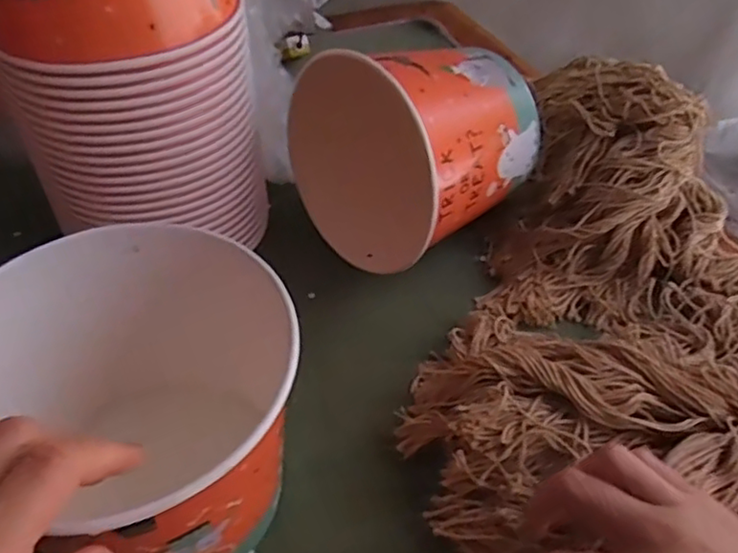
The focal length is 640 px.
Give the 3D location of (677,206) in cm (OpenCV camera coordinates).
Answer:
(23.4, -5.3, 48.2)

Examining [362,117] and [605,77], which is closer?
[362,117]

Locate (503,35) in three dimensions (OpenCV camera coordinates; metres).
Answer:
(0.215, -0.383, 1.012)

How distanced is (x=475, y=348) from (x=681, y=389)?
129mm

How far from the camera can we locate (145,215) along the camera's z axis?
0.439 meters

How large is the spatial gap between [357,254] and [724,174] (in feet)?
2.933

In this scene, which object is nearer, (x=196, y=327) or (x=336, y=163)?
(x=196, y=327)

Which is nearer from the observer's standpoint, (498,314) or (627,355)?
(627,355)

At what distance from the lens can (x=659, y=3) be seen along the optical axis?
3.526ft

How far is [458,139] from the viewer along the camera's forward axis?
0.424 metres

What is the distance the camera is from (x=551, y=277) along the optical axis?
48.0 centimetres

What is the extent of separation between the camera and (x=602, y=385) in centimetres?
37.4

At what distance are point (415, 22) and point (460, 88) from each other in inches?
15.82

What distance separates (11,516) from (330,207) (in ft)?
1.165

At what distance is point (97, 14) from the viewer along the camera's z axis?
1.146 feet

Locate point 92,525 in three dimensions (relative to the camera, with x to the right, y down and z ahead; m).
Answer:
(-0.102, 0.092, 0.234)

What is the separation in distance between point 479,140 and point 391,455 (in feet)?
0.719

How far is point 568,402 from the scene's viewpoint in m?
0.373

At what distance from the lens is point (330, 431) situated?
0.408 meters

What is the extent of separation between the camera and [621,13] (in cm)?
107.3

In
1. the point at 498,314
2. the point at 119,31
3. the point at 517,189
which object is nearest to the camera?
the point at 119,31

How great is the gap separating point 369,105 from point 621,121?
197 millimetres

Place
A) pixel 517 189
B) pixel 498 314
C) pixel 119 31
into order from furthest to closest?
pixel 517 189, pixel 498 314, pixel 119 31
